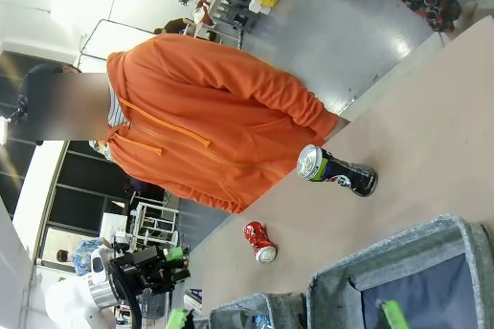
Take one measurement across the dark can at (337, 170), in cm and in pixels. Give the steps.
Real span ≈ 14.1 cm
Opposite edges: (298, 159), (377, 182)
Apparent span = √((377 - 298)² + (182 - 159)²) = 82 px
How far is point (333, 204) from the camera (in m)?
0.666
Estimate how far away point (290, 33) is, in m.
3.350
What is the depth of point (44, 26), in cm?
410.6
